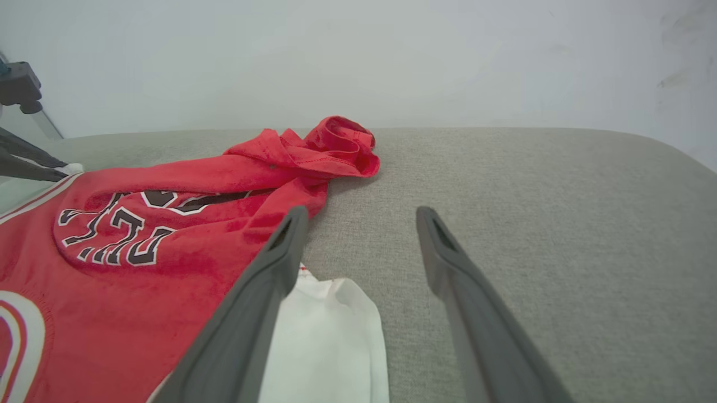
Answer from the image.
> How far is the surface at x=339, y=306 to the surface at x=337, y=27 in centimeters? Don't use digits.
Forty-eight centimetres
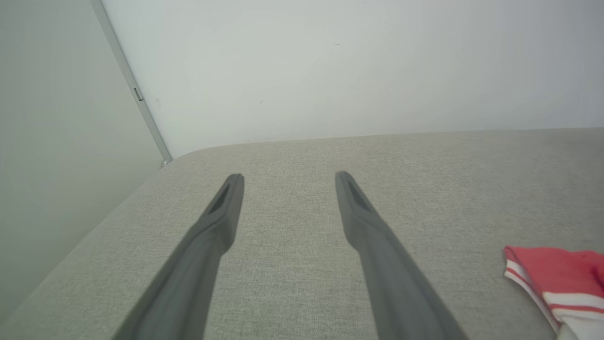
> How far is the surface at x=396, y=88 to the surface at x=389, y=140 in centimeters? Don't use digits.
Twenty-one centimetres
